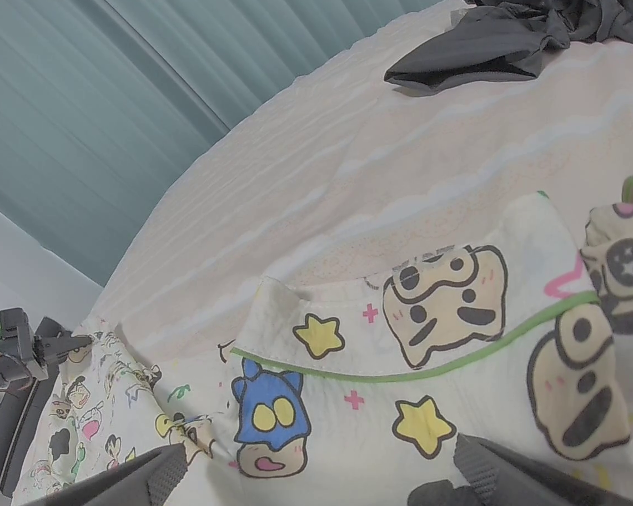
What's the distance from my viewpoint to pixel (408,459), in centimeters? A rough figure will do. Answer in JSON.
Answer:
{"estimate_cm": 7}
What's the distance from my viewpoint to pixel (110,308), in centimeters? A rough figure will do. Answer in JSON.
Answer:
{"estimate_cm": 50}
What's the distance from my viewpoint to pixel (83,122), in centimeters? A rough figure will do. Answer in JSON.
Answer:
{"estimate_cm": 124}
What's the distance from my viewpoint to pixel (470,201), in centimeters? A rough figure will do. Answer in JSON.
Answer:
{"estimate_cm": 13}
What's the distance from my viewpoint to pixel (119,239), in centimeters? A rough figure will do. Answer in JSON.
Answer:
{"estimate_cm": 174}
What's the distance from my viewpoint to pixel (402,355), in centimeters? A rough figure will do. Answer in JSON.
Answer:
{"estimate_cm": 10}
